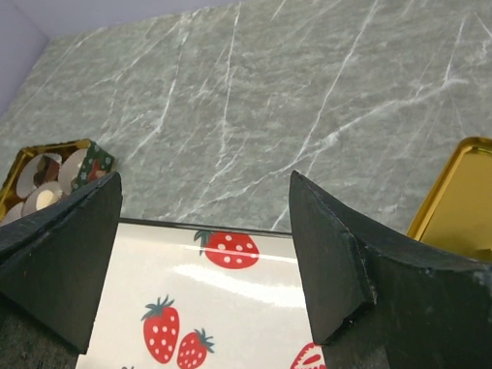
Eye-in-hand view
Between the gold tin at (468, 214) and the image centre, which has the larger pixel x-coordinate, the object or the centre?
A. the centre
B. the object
B.
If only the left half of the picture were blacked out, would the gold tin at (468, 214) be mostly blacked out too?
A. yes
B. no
B.
